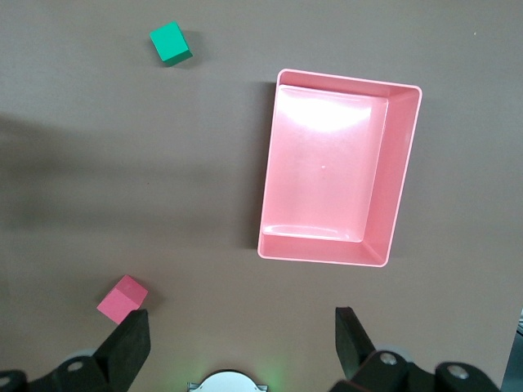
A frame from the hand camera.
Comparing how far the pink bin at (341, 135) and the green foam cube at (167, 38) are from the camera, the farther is the pink bin.
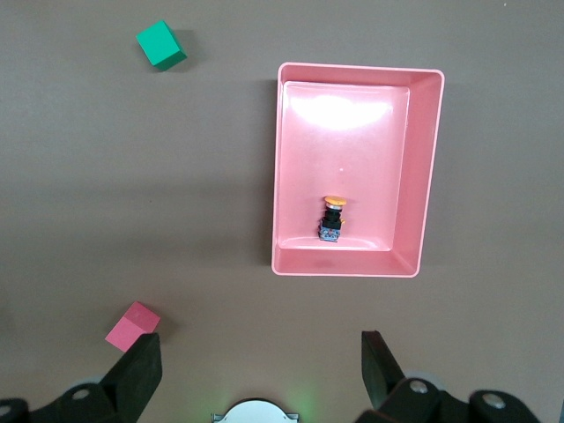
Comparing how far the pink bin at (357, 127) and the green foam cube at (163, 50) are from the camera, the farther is the pink bin.
